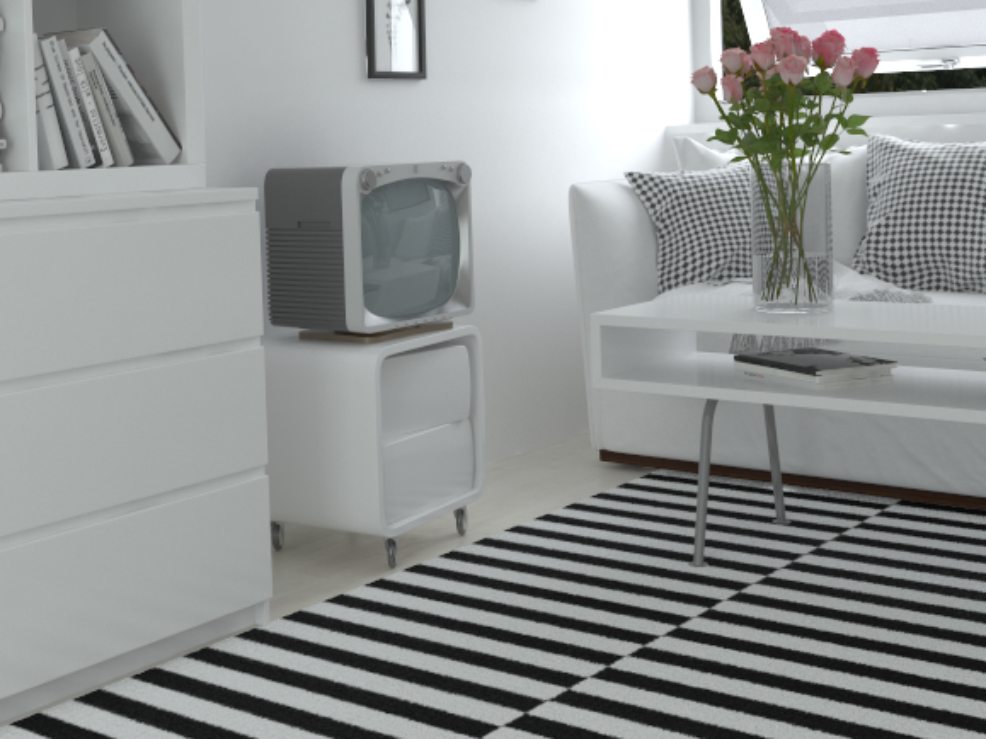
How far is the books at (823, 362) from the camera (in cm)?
314.8
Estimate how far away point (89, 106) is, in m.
2.71
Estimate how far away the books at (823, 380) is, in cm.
314.4
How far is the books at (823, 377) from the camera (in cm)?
314.8
